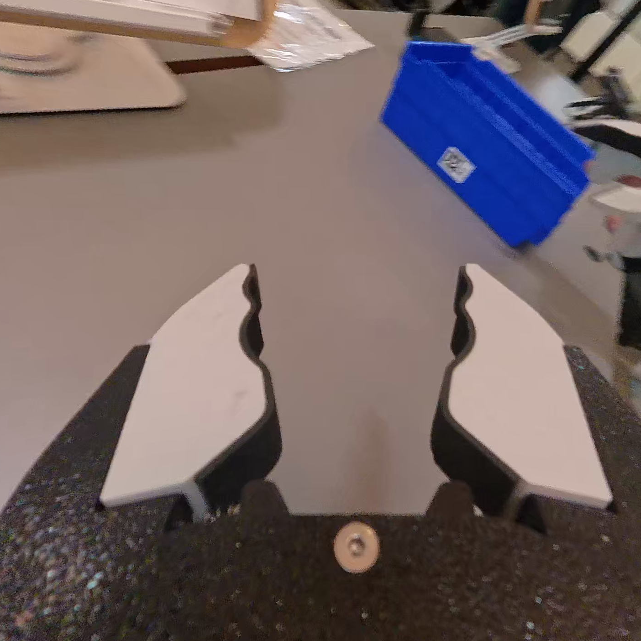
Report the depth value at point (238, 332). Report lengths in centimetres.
About 9.5 cm.

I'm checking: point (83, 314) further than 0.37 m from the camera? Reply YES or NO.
NO.

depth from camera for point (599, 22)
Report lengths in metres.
About 3.975 m.

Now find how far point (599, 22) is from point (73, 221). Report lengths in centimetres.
About 636.3 cm.

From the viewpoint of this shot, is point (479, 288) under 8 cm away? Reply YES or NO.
NO.

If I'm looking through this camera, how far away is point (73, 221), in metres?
About 0.269 m.

